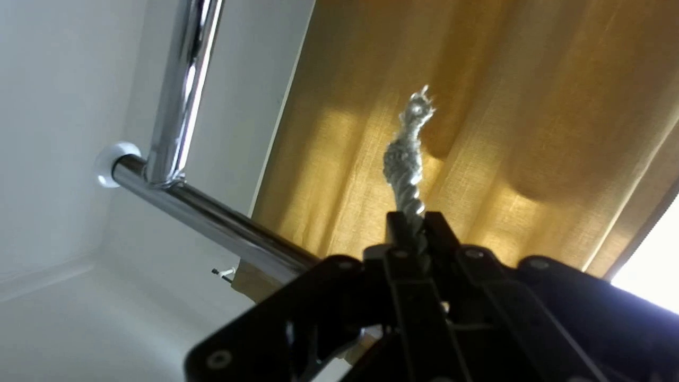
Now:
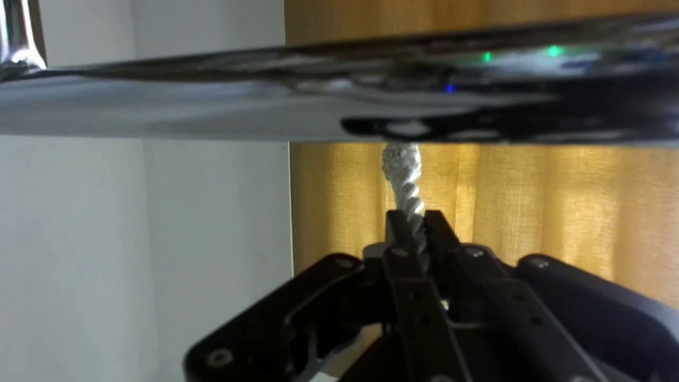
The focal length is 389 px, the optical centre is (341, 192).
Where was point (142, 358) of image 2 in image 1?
[89, 232]
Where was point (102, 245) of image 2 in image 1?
[78, 123]
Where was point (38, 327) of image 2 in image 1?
[1, 180]
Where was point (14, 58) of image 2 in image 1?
[173, 176]
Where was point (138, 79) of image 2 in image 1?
[247, 239]
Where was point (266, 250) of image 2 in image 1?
[232, 180]
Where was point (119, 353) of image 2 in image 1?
[68, 222]
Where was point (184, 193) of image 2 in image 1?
hidden
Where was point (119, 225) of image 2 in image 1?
[98, 108]
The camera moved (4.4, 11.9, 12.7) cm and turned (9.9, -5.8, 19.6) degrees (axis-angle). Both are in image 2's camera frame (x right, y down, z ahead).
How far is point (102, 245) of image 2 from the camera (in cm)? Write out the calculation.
Match in image 1: (78, 123)
Lens distortion: small
Corrected for the turn = (78, 123) rotated by (-9.9, 5.8, -19.6) degrees = (134, 272)
Shift in x = 134 - 102 = 32 px
Pixels from centre = 134 - 341 = -207 px
Depth = (focal length × move right - pixels from centre × move ahead) / shift = (389 × 4.4 - (-207) × 12.7) / 32 = (1711.6 - (-2628.9)) / 32 = 4340.5 / 32 = 135.6 cm
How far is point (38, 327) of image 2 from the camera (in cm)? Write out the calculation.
Match in image 1: (1, 180)
Lens distortion: small
Corrected for the turn = (1, 180) rotated by (-9.9, 5.8, -19.6) degrees = (80, 349)
Shift in x = 80 - 38 = 42 px
Pixels from centre = 80 - 341 = -261 px
Depth = (focal length × move right - pixels from centre × move ahead) / shift = (389 × 4.4 - (-261) × 12.7) / 42 = (1711.6 - (-3314.7)) / 42 = 5026.3 / 42 = 119.7 cm
